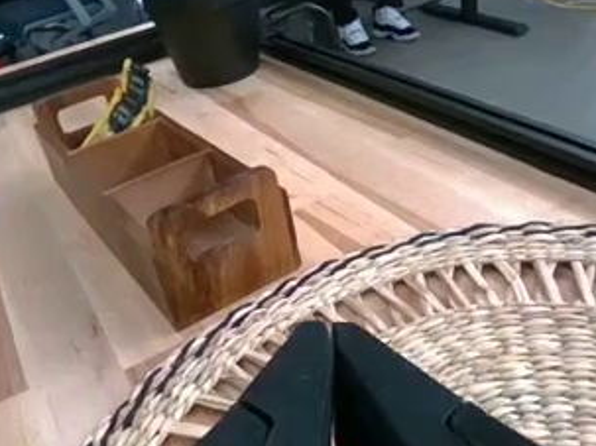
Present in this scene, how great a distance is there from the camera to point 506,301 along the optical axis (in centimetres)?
29.7

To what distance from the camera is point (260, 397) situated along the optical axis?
7.4cm

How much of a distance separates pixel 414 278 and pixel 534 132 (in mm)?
152

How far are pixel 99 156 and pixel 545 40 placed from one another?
9.388ft

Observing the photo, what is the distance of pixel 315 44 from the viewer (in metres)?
0.679

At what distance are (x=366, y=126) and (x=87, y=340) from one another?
26.8cm

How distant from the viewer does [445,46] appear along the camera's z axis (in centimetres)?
302.5

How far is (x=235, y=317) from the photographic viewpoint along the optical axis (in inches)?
12.52

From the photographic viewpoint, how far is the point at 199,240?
314 millimetres

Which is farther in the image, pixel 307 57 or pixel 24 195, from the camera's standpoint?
pixel 307 57

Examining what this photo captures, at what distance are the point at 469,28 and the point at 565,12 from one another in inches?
18.51

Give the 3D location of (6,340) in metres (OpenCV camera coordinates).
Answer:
(-0.158, 0.064, 0.339)

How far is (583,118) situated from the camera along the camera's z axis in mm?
2232

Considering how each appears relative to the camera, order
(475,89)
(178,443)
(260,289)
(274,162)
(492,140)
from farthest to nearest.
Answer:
(475,89), (274,162), (492,140), (260,289), (178,443)

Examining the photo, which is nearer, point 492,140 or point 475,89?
point 492,140

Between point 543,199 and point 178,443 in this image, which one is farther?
point 543,199

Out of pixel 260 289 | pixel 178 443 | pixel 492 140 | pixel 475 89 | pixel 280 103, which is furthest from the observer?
pixel 475 89

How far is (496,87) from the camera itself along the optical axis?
2.545 meters

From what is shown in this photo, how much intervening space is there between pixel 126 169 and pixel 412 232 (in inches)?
8.11

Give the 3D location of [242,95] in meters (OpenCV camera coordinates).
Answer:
(-0.051, -0.118, 0.593)

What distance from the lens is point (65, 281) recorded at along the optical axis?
0.378 m

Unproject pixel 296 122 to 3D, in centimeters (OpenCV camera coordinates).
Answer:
(-0.2, -8.1, 52.1)

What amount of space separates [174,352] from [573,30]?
10.173 feet
